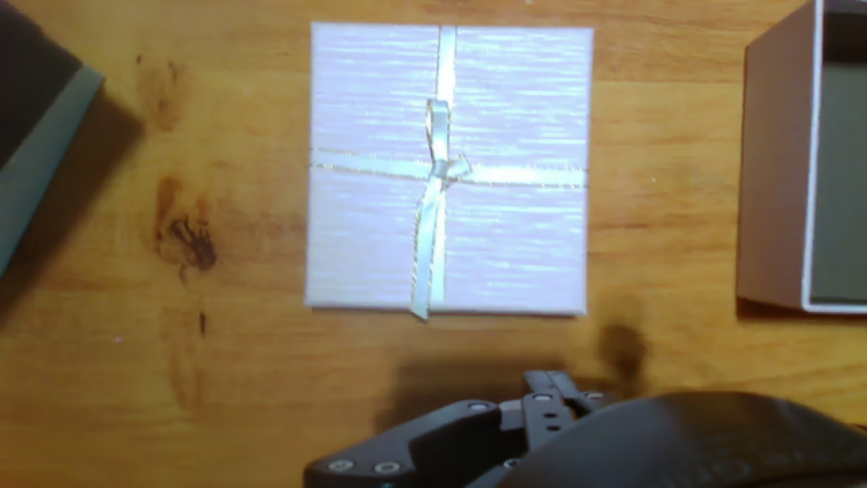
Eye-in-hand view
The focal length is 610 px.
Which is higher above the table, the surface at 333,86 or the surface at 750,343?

surface at 333,86

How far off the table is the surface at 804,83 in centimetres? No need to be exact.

7

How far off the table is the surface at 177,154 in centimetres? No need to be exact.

0

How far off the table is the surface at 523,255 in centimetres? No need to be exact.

3

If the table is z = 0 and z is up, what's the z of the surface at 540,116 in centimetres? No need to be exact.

3

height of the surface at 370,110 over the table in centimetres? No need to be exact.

3

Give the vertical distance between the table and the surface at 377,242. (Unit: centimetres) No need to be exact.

3

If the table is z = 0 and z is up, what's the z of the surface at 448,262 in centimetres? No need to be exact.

3

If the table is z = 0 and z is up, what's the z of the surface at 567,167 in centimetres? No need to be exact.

3

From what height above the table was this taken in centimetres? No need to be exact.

36

